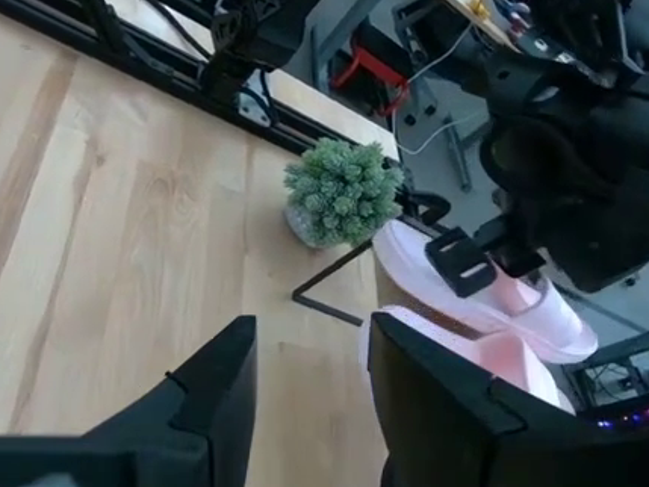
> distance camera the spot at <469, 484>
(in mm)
66 mm
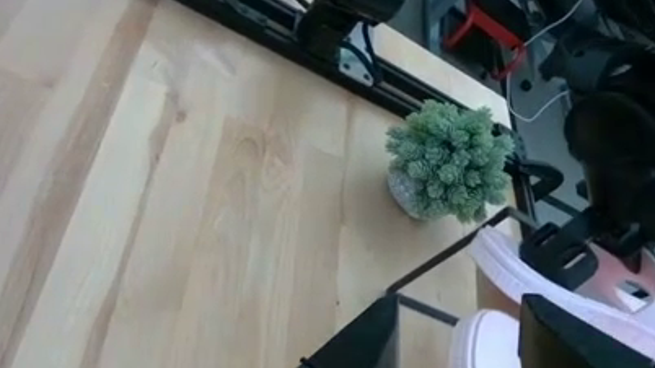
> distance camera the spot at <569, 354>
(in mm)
71 mm
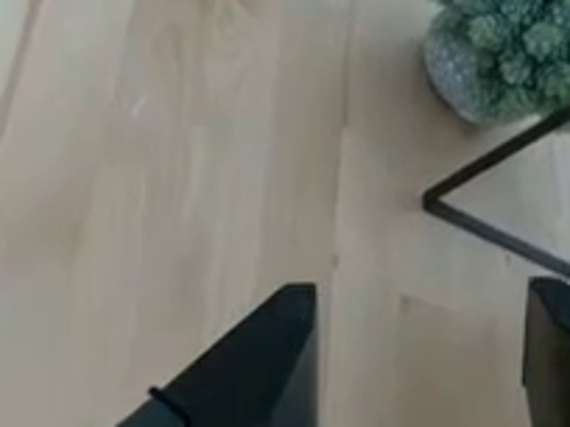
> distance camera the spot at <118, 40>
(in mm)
478 mm
